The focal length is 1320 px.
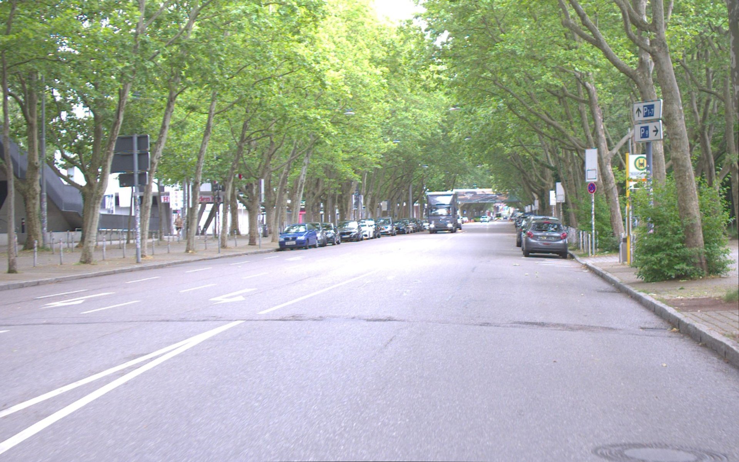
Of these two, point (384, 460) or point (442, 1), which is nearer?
point (384, 460)

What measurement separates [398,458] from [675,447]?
6.77ft

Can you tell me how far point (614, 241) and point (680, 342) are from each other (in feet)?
111

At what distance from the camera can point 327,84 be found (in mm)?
67888

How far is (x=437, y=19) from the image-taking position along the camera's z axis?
167 ft

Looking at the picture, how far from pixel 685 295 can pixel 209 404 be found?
16.4 m

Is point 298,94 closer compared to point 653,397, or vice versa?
point 653,397

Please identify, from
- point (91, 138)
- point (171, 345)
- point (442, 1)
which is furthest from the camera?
point (91, 138)

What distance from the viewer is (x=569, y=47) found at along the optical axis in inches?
2046

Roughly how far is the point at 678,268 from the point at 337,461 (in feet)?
69.5

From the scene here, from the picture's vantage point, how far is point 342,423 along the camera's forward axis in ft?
31.0

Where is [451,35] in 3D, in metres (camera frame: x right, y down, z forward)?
(3.21, -7.20, 50.12)

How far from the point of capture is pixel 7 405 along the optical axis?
401 inches

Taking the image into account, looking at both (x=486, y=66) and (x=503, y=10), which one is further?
(x=486, y=66)

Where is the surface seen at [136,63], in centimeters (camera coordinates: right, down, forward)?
(-725, -509, 4146)

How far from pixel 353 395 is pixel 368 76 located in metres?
62.1

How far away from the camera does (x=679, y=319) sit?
20107 millimetres

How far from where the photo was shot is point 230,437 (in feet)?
28.7

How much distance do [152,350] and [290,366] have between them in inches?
85.9

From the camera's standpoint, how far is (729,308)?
2083 cm

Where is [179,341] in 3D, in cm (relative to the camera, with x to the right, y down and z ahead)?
(-219, 133, 1538)

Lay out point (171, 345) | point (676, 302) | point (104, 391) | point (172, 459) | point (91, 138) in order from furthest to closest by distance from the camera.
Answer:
point (91, 138) → point (676, 302) → point (171, 345) → point (104, 391) → point (172, 459)

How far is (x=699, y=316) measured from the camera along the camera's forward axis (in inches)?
770
